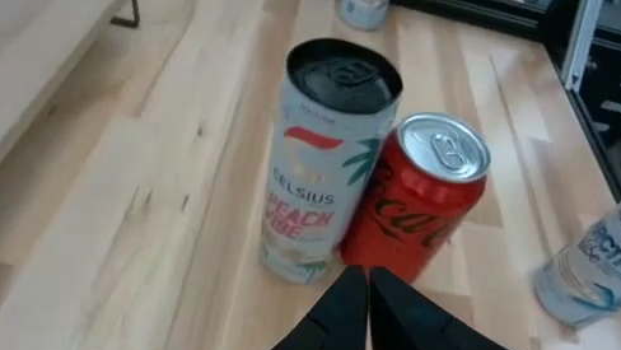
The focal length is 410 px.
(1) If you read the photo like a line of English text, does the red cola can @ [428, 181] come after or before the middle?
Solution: After.
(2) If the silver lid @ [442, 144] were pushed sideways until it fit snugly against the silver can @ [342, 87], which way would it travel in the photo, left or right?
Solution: Left.
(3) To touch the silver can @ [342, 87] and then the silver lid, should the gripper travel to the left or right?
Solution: Right.
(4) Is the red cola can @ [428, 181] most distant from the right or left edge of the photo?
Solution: Left.
